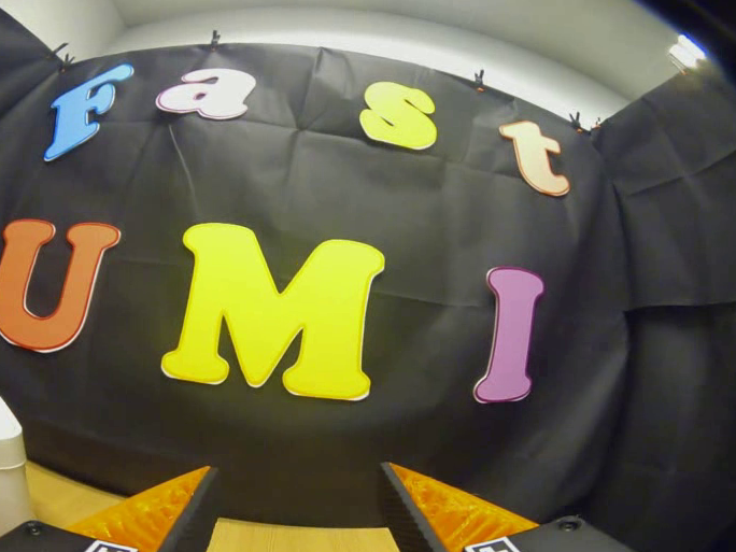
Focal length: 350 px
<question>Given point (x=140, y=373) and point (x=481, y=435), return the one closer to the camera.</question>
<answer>Point (x=140, y=373) is in front.</answer>
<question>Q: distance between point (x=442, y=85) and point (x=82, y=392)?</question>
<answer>About 116.7 cm apart.</answer>
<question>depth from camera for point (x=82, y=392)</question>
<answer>42.2 cm from the camera.</answer>
